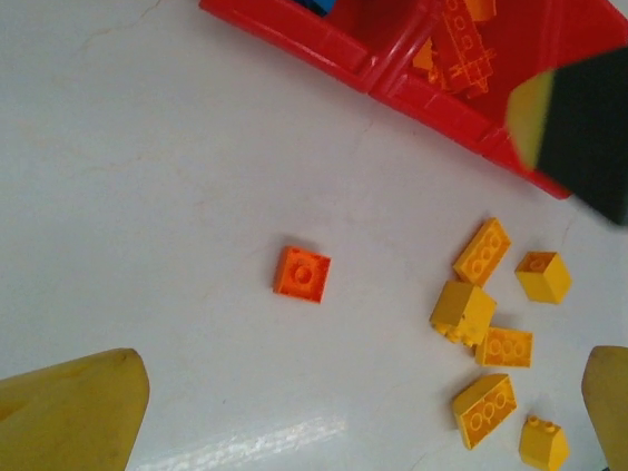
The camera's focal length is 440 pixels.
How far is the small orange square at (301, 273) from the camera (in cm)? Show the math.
True span ≈ 3.3 cm
Edges: (277, 267), (325, 279)
Span in the image = √((325 - 277)² + (279 - 267)²) = 49 px
Distance = focal length × true span / span in the image = 440 × 3.3 / 49 = 29.6 cm
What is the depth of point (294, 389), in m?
0.29
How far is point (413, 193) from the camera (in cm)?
35.8
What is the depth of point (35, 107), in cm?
22.2
